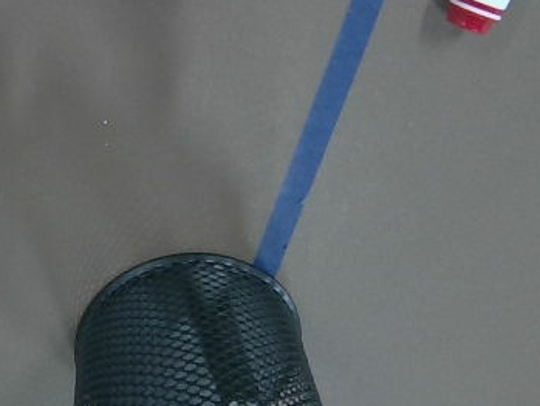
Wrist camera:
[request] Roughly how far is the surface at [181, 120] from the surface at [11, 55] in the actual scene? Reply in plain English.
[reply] The real-world distance between the surface at [181, 120] and the surface at [11, 55] is approximately 56 mm.
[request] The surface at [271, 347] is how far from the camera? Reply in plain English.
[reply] The estimated depth of the surface at [271, 347] from the camera is 220 mm.
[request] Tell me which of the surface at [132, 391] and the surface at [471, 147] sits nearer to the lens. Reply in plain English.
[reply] When the surface at [132, 391] and the surface at [471, 147] are compared by distance to the camera, the closer is the surface at [132, 391].
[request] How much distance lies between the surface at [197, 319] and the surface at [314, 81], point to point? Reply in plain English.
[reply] distance from the surface at [197, 319] to the surface at [314, 81] is roughly 83 mm
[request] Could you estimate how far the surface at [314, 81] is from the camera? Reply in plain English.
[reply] The surface at [314, 81] is at a depth of 228 mm.
